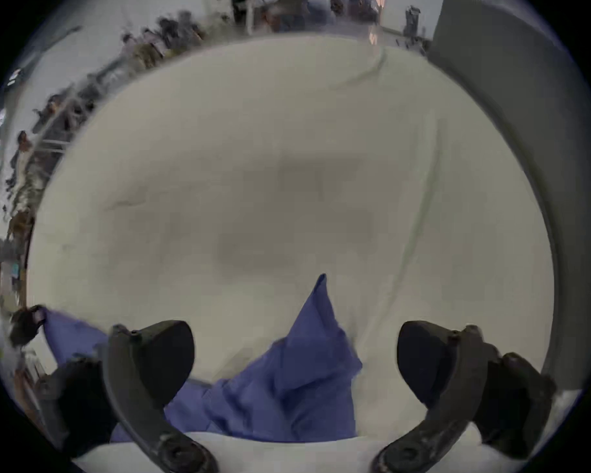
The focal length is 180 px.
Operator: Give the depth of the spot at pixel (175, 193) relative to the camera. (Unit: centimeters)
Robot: approximately 19.4 cm
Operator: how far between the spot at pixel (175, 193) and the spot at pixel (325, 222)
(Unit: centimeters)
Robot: approximately 18.3 cm
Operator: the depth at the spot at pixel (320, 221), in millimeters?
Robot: approximately 176 mm
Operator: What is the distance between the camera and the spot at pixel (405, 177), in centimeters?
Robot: approximately 19.3 cm
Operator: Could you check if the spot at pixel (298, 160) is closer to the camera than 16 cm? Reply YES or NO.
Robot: NO
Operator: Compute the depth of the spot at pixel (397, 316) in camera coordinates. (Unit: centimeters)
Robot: approximately 14.8 cm
